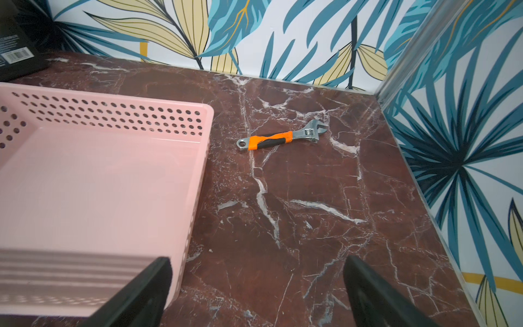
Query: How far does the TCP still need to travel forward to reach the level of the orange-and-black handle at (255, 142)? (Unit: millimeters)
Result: 273 millimeters
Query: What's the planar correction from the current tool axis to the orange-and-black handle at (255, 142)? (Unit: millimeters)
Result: left by 7 millimeters; down by 42 millimeters
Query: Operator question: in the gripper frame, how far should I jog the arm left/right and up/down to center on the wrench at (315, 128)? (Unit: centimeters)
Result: right by 12.3 centimeters; down by 3.2 centimeters
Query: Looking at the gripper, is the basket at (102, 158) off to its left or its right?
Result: left
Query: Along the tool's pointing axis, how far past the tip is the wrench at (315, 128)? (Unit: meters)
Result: 0.325 meters
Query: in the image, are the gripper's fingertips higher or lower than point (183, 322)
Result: higher
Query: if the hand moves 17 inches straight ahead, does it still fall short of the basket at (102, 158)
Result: no
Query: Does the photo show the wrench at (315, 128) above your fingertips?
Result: yes
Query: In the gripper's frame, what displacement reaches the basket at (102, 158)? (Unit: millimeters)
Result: left by 269 millimeters; down by 50 millimeters; forward by 220 millimeters
